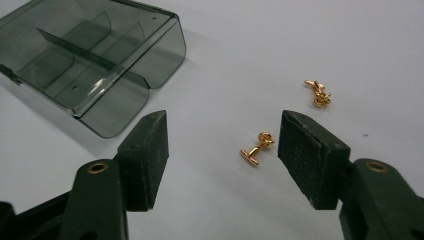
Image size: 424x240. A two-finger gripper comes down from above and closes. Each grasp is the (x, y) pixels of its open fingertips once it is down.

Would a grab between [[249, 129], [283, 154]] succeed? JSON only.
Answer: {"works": true}

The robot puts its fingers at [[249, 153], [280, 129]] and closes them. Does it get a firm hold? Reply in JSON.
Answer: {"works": false, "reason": "slips"}

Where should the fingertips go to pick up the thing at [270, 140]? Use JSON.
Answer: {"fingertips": [[246, 129], [284, 157]]}

